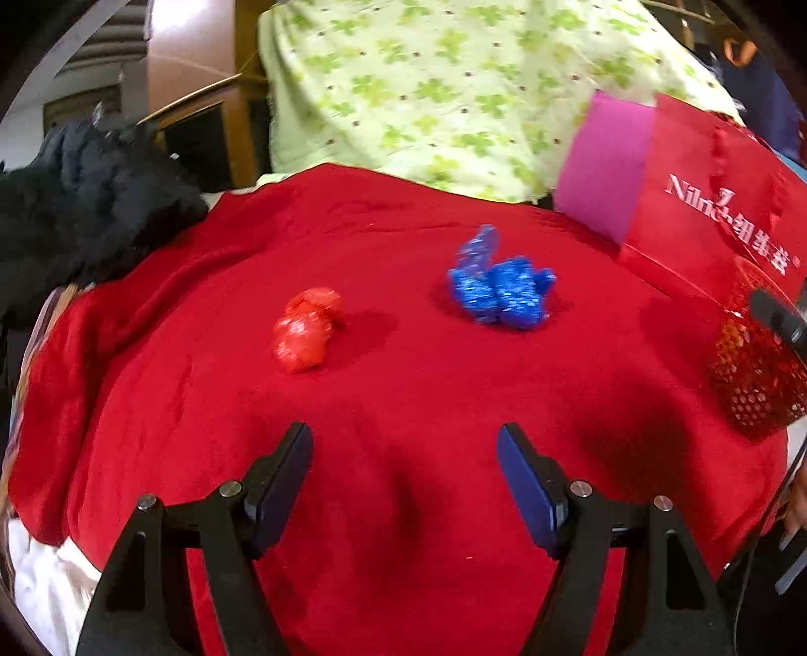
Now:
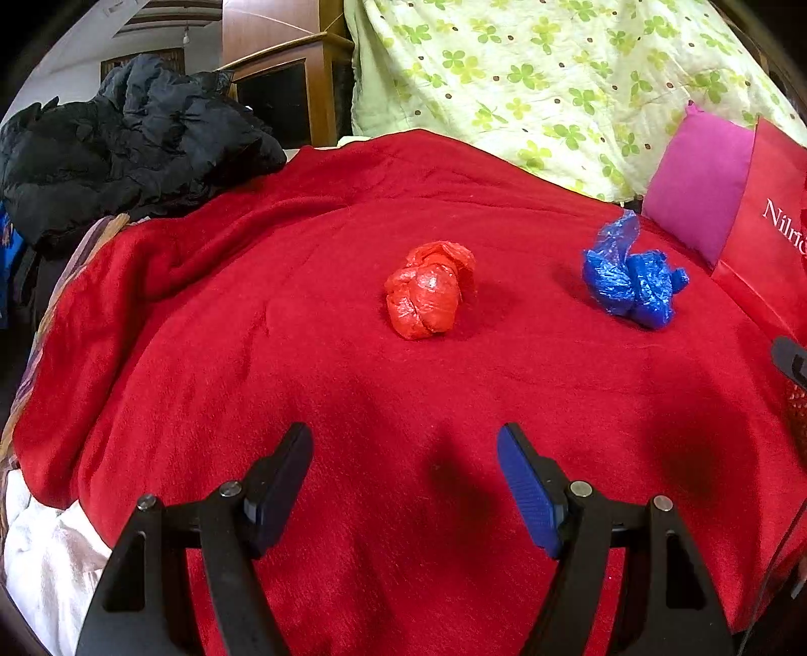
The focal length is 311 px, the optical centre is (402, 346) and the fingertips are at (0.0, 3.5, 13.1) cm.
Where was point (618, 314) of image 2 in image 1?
[489, 322]
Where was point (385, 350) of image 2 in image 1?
[276, 385]
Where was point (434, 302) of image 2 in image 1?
[303, 342]
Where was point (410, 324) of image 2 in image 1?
[289, 363]
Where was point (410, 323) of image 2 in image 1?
[288, 361]
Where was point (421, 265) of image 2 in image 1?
[295, 313]
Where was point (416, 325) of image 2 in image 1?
[293, 363]
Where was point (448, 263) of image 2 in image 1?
[313, 308]
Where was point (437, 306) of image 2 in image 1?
[306, 346]
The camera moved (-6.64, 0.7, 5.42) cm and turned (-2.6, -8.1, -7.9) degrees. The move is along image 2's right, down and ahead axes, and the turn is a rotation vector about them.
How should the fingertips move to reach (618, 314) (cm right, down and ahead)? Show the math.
Match in image 1: (489, 322)
Lens distortion: too large to triangulate
Depth ≈ 23.8 cm
Right of the camera ≈ 20.1 cm
Down from the camera ≈ -3.0 cm
Offset = (right, down, depth) - fingertips = (20.1, -3.0, 23.8) - (0.0, 3.5, 13.1) = (20.1, -6.5, 10.7) cm
Is that point where the fingertips would close? no
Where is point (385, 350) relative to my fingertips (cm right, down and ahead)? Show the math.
Match in image 1: (276, 385)
Lens distortion: too large to triangulate
Depth ≈ 22.1 cm
Right of the camera = (x - centre x) · depth / focal length = (385 - 402) · 22.1 / 311 = -1.2 cm
Down from the camera = (y - centre y) · depth / focal length = (350 - 346) · 22.1 / 311 = 0.3 cm
Offset = (right, down, depth) - fingertips = (-1.2, 0.3, 22.1) - (0.0, 3.5, 13.1) = (-1.2, -3.2, 9.0) cm
Is that point where the fingertips would close? no
